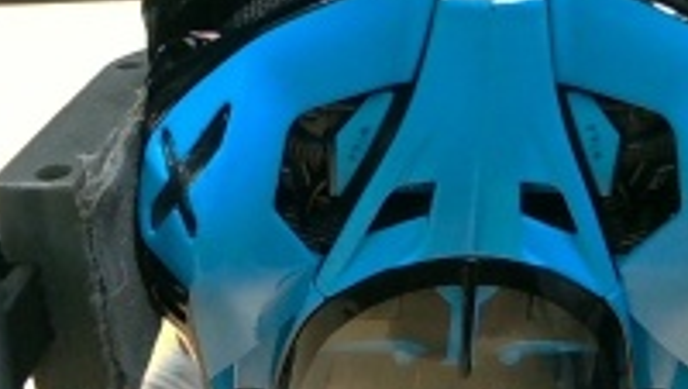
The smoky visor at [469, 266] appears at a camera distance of 7.7 centimetres.
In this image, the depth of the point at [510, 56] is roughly 6.8 centimetres.
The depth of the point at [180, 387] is 28.3 centimetres.
